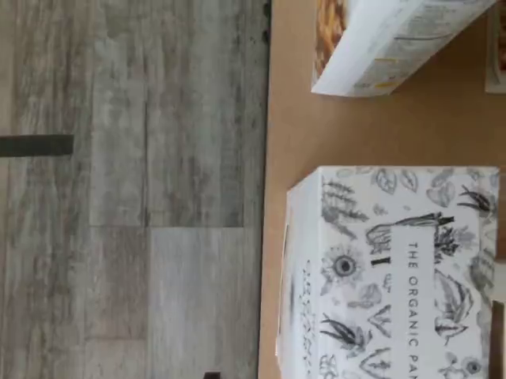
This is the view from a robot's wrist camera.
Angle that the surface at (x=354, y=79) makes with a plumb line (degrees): 1
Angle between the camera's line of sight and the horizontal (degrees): 87
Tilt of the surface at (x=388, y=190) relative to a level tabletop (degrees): 6
